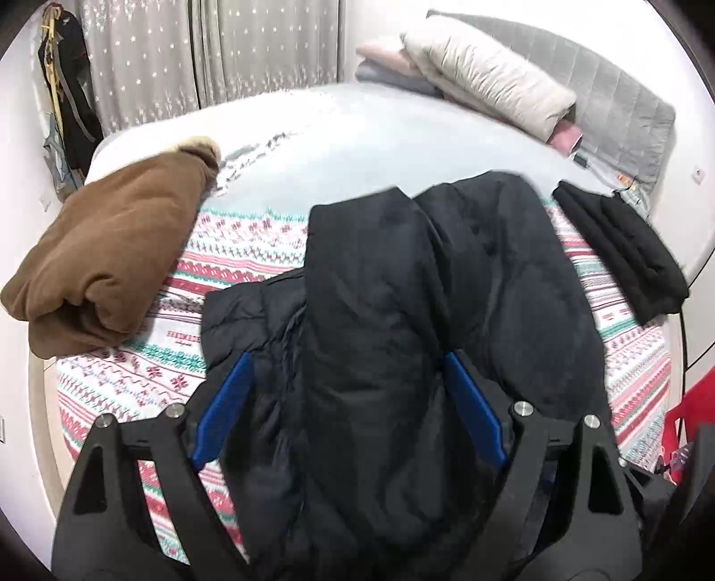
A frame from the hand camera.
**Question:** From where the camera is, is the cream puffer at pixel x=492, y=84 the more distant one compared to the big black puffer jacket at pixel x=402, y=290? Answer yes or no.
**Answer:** yes

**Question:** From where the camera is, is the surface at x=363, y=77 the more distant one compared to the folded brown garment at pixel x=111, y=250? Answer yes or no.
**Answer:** yes

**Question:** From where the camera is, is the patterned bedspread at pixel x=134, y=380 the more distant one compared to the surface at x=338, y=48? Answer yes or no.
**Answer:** no

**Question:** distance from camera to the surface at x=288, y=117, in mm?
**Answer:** Its depth is about 698 millimeters.

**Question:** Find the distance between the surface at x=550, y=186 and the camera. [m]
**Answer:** The surface at x=550, y=186 sits about 0.530 meters away.

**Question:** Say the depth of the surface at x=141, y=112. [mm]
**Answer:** Depth: 1143 millimeters.

